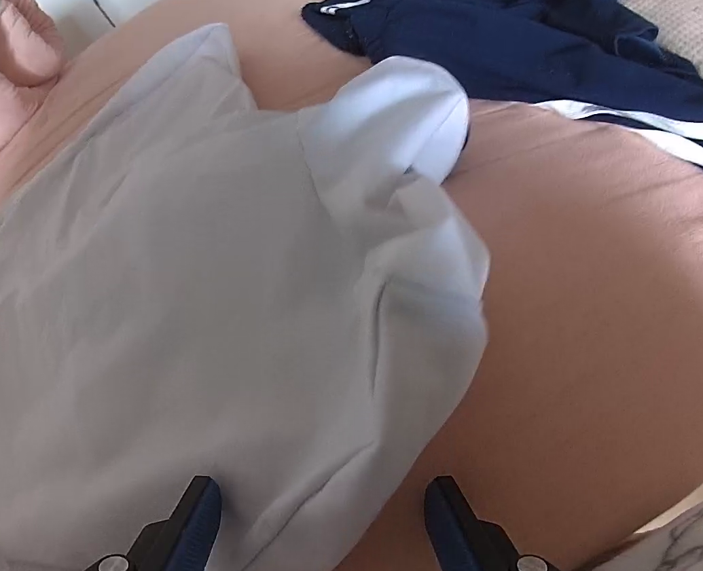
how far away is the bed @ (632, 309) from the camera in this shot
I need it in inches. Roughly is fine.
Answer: 5 in
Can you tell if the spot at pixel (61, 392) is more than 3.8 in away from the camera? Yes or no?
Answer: yes
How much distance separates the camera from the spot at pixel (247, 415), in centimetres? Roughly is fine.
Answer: 12 cm
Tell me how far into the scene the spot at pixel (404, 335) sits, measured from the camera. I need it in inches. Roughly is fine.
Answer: 4 in
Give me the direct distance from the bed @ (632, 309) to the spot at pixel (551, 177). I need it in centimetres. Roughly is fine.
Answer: 7 cm
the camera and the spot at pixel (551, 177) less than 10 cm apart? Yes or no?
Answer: no
